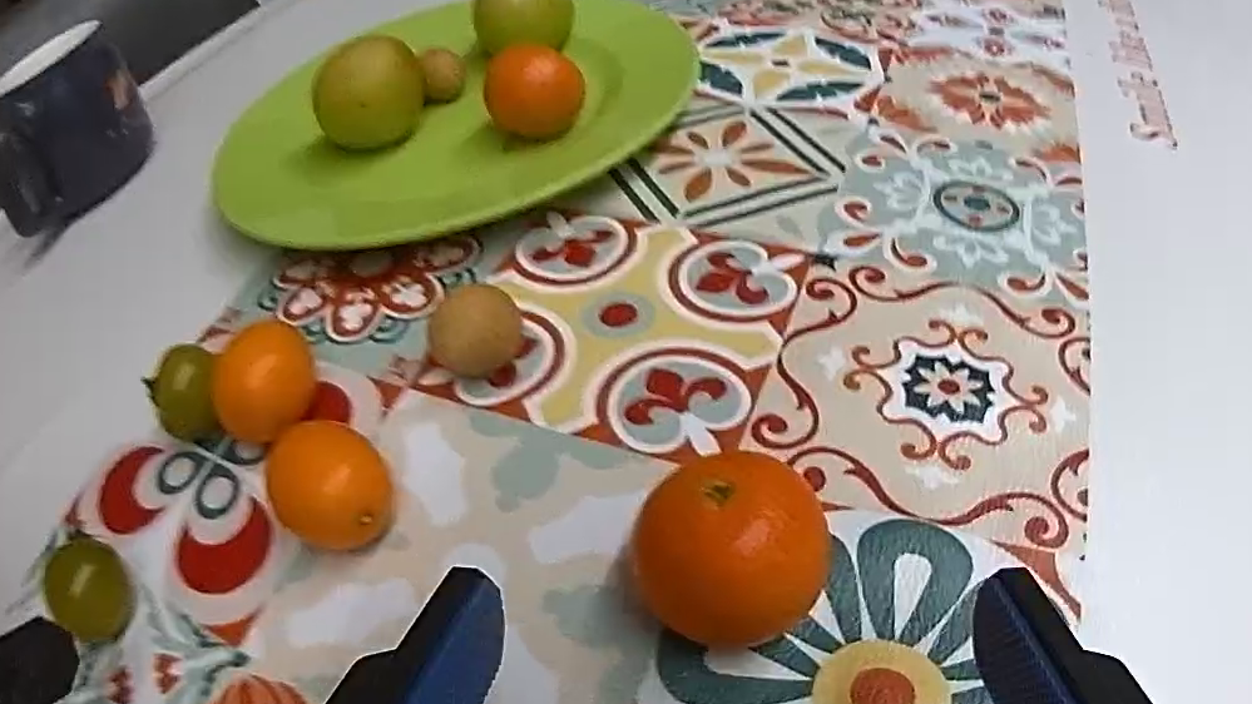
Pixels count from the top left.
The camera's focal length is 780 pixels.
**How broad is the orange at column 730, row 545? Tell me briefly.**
Something like 4.0 centimetres.

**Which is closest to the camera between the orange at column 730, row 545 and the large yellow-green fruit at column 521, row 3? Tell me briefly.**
The orange is closer.

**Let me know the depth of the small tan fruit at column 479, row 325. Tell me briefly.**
Depth: 20.2 centimetres.

